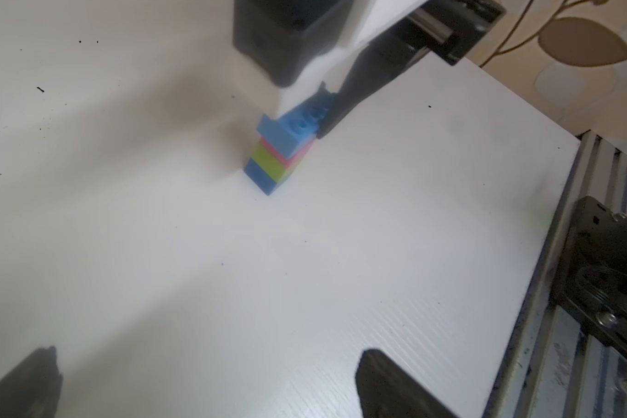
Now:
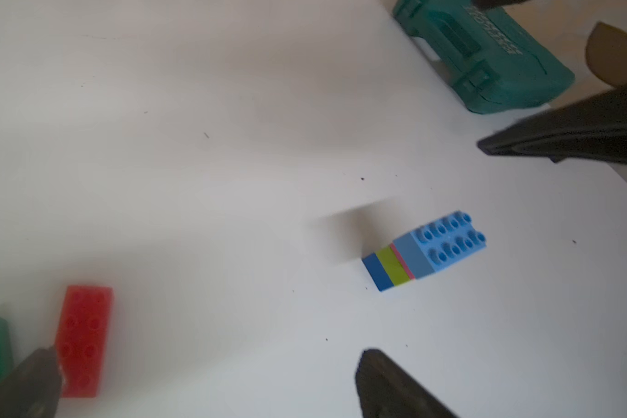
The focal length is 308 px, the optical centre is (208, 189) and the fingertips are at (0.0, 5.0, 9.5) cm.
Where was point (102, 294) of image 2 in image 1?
out of view
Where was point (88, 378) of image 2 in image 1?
out of view
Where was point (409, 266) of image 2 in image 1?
[284, 155]
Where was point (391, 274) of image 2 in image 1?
[271, 171]
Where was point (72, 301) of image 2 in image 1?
out of view
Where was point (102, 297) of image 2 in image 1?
out of view
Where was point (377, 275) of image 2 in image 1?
[260, 179]
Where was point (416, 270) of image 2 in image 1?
[292, 157]
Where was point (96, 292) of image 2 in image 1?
out of view
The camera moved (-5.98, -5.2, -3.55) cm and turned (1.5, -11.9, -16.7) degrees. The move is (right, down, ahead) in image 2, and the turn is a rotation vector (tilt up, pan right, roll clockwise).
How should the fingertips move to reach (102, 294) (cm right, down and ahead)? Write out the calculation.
Same point in image 1: out of view, so can't triangulate
Depth by eye ≈ 21.8 cm
Right of the camera ≈ -7.5 cm
Down from the camera ≈ 7.0 cm
From the fingertips = (right, down, depth) - fingertips = (-7.5, 7.0, 21.8) - (0.0, 5.0, 9.5) = (-7.5, 2.0, 12.3) cm
If I closed now, would that point be between the fingertips? no
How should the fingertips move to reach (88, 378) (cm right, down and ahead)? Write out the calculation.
Same point in image 1: out of view, so can't triangulate
Depth by eye ≈ 19.2 cm
Right of the camera ≈ -7.5 cm
Down from the camera ≈ 11.0 cm
From the fingertips = (right, down, depth) - fingertips = (-7.5, 11.0, 19.2) - (0.0, 5.0, 9.5) = (-7.5, 6.0, 9.7) cm
If I closed now, would that point be between the fingertips? no
